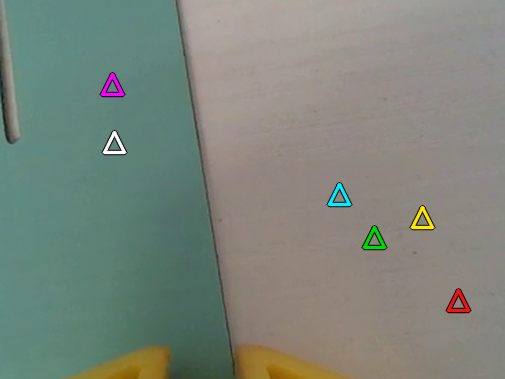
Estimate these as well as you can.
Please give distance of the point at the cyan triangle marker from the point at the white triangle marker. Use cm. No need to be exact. I get 4 cm.
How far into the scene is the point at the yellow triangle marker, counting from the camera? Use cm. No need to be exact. Somewhere near 9 cm.
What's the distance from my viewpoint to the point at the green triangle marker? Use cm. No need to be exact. About 9 cm from the camera.
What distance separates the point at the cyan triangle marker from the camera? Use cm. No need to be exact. Estimated at 9 cm.
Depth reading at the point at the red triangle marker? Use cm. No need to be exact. 8 cm or so.
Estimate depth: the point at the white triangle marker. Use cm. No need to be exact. That's 9 cm.
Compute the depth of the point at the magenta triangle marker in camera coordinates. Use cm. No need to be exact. Estimated at 9 cm.
